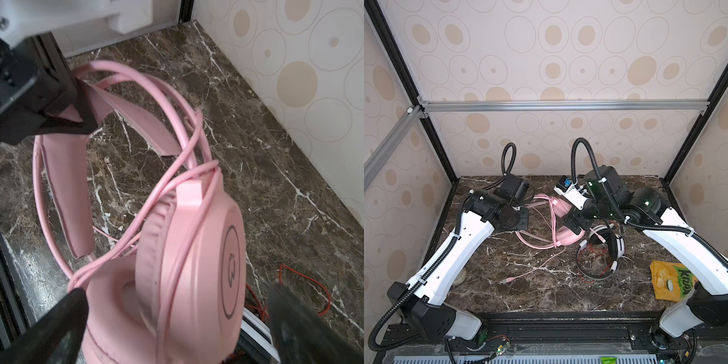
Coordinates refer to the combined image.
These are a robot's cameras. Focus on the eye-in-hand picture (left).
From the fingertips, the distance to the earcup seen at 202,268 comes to 1.7 cm.
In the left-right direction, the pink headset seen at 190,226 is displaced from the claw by 0.8 cm right.
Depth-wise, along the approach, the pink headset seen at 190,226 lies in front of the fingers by 2.2 cm.
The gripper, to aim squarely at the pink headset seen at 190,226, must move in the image up.
